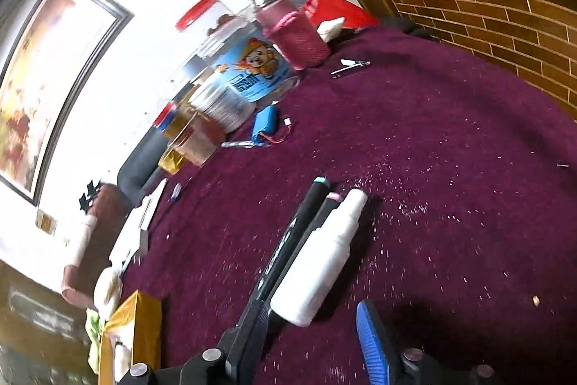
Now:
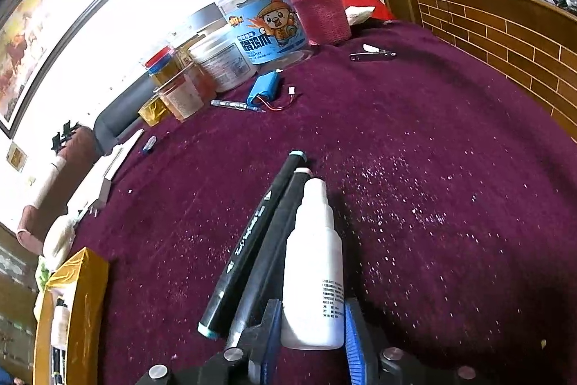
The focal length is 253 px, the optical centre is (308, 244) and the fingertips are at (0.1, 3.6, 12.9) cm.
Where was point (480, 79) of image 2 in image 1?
[445, 65]
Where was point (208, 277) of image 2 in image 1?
[247, 295]
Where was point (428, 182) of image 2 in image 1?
[410, 179]
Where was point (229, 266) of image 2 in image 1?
[260, 283]
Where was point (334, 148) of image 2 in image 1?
[330, 167]
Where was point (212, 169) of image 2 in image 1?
[234, 204]
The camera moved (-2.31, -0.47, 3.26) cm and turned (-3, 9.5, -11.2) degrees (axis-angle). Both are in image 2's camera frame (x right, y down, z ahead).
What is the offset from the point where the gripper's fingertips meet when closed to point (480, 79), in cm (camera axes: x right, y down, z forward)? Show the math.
In image 1: (445, 65)
Lens distortion: too large to triangulate
Depth ~ 16.7 cm
Right of the camera ~ 17.2 cm
Down from the camera ~ -16.5 cm
Offset = (right, down, depth) - fingertips = (17.2, -16.5, 16.7) - (0.1, 3.6, 12.9) = (17.1, -20.1, 3.8) cm
Between the fingers? no
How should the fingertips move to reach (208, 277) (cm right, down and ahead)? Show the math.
In image 1: (247, 295)
Lens distortion: too large to triangulate
Depth ~ 17.3 cm
Right of the camera ~ -7.3 cm
Down from the camera ~ 2.4 cm
Offset = (right, down, depth) - fingertips = (-7.3, 2.4, 17.3) - (0.1, 3.6, 12.9) = (-7.4, -1.2, 4.4) cm
Between the fingers? no
